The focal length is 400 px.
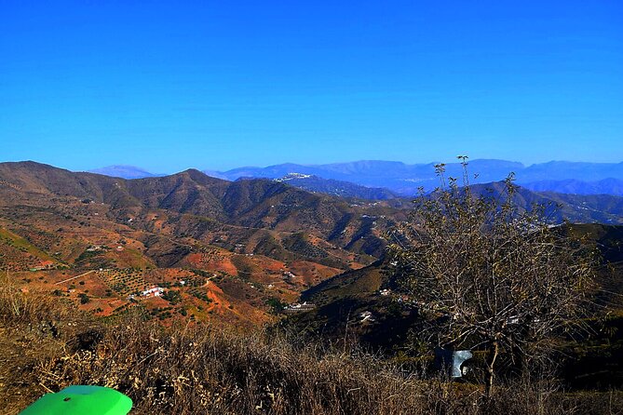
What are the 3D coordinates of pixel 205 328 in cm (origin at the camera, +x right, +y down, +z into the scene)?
(-221, 253, 828)

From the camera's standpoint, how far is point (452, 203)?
8125mm

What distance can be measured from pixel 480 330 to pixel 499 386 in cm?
103

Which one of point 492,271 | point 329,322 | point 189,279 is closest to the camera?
point 492,271

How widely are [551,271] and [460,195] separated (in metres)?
2.22

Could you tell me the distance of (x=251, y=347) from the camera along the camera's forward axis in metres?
7.00

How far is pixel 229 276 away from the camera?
7612 cm

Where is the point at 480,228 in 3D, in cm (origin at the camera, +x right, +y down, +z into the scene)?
(337, 42, 791)

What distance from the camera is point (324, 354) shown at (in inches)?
244

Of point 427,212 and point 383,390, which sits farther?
point 427,212

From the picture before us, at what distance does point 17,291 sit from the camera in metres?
8.71

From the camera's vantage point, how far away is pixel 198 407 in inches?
197

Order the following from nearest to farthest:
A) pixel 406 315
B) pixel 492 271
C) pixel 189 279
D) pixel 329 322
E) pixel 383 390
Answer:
1. pixel 383 390
2. pixel 492 271
3. pixel 406 315
4. pixel 329 322
5. pixel 189 279

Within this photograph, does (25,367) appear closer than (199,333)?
Yes

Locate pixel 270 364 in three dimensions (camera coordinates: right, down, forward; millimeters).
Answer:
(-666, 2550, 6465)

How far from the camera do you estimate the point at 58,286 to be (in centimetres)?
4756

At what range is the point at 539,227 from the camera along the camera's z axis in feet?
25.8

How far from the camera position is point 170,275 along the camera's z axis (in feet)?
218

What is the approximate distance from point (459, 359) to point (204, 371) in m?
4.67

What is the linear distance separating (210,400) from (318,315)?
127 ft

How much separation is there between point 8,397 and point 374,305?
1468 inches

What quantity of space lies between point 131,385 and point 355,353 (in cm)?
339
